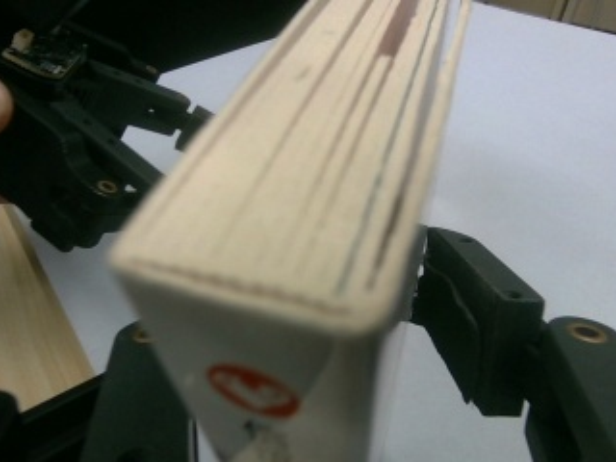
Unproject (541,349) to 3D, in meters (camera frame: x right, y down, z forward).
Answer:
(0.038, 0.019, 0.067)

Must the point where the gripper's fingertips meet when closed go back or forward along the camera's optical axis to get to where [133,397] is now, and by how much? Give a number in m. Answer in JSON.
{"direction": "back", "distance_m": 0.057}

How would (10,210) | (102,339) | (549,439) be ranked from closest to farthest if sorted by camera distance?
(549,439), (102,339), (10,210)

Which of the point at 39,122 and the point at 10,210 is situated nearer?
the point at 39,122

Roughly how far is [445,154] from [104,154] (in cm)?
19.9

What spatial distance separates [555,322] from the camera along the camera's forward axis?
2.69 inches

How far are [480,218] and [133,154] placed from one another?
0.167 metres

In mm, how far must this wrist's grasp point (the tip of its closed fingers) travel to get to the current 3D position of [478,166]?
170

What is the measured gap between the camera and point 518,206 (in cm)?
22.1

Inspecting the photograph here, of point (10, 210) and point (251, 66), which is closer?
point (10, 210)

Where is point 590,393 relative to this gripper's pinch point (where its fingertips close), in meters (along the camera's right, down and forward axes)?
(0.028, 0.014, -0.059)

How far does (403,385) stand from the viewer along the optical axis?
0.499 feet

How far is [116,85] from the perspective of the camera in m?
0.170

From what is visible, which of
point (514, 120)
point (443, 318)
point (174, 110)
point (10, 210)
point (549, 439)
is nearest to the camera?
point (549, 439)

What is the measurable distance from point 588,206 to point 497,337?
190mm

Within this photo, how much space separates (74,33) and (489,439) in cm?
21.3

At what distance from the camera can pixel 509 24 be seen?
1.380ft

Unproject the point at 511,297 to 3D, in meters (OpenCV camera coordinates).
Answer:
(0.035, 0.011, 0.072)

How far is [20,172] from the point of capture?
11.8 centimetres

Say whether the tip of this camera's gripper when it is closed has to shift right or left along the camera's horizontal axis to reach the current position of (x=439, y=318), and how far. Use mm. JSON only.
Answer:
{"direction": "right", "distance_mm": 20}

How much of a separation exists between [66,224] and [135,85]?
0.272 feet

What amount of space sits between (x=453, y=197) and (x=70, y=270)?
19.7 centimetres

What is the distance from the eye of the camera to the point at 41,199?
118mm

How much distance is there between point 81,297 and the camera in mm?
182

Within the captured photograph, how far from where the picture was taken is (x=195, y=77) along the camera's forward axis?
0.345 metres

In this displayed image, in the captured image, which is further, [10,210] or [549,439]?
[10,210]

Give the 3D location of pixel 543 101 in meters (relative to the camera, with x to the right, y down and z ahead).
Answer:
(0.171, -0.094, 0.303)
